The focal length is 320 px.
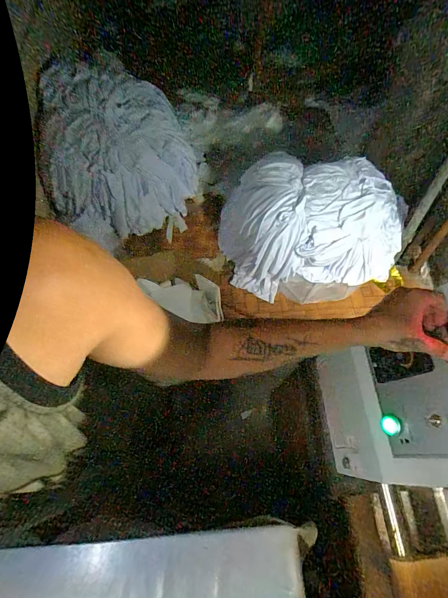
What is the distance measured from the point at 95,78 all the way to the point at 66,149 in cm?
32.4

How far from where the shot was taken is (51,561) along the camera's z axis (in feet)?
1.708

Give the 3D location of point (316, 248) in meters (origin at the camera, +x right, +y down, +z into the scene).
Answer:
(0.405, -0.223, 1.409)

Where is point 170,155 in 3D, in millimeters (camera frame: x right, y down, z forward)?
(-256, -684, 1539)

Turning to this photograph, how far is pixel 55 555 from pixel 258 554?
0.332 meters

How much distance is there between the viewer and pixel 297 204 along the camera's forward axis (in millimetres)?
1391

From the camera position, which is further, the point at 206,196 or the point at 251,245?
the point at 206,196

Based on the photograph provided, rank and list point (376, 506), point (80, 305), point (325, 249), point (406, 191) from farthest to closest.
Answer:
point (406, 191), point (325, 249), point (376, 506), point (80, 305)

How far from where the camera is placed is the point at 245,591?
507mm

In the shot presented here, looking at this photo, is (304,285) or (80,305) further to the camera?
(304,285)

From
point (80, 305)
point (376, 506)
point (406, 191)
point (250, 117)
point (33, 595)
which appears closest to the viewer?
point (80, 305)

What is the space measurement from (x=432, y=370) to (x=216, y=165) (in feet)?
5.774

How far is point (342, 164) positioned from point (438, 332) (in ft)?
4.097

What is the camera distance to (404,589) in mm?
557

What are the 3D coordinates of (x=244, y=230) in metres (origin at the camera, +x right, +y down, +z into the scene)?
(0.102, -0.341, 1.615)

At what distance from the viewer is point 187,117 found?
81.64 inches

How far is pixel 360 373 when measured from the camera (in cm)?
55.2

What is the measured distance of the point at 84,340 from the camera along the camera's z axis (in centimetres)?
24.0

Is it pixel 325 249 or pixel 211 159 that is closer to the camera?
pixel 325 249

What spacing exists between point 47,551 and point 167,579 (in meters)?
0.204

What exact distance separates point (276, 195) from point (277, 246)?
0.222 meters

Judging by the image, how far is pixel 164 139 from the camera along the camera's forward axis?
4.965 ft

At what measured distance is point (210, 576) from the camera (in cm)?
51.7
